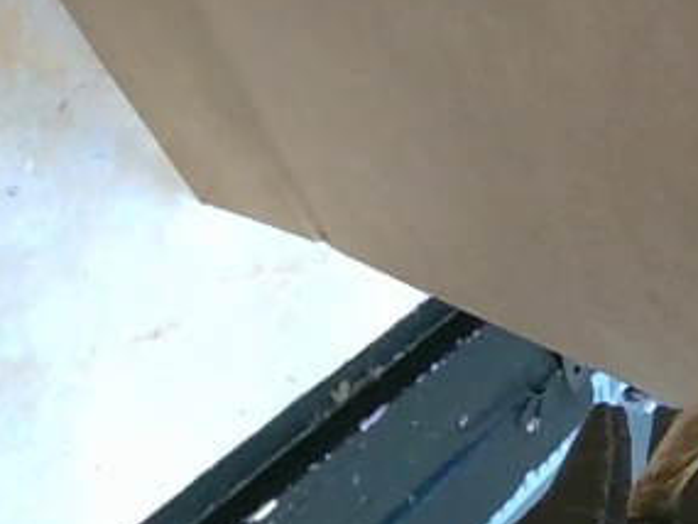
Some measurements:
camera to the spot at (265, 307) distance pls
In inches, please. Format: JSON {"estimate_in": 16.6}
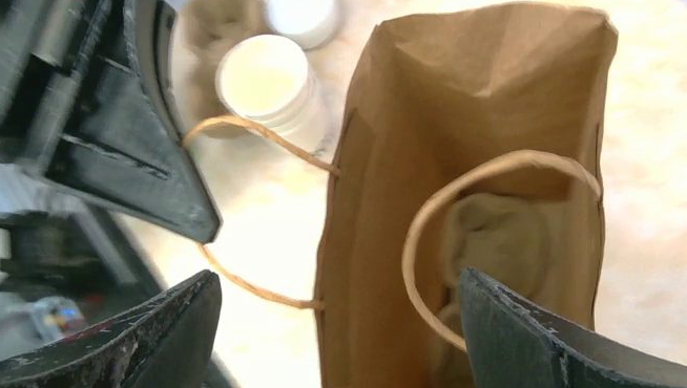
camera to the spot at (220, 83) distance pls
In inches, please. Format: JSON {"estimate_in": 18.1}
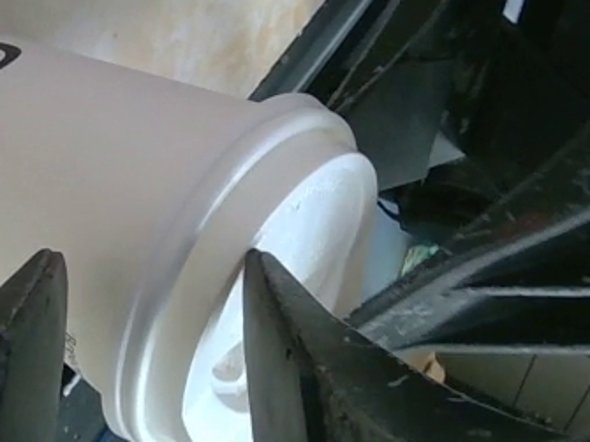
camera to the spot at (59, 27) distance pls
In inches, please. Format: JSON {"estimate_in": 9.6}
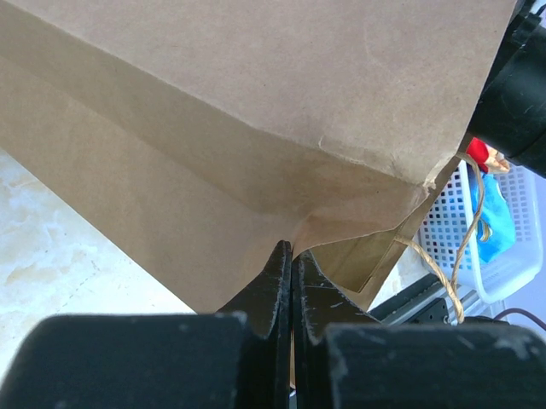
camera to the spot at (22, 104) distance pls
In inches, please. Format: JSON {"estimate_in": 8.4}
